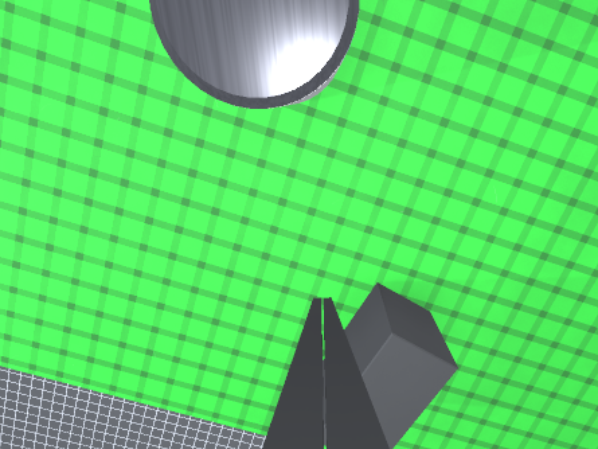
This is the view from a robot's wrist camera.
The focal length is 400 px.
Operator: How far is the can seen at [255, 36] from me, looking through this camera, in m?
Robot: ~0.142 m.
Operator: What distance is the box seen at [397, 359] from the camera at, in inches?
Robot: ~9.0 in.
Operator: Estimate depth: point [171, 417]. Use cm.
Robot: ~129.4 cm.
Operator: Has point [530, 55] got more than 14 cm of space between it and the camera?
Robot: Yes.
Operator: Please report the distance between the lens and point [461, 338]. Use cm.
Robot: ~29.6 cm.
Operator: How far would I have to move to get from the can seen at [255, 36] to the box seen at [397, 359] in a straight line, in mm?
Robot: ~181 mm.
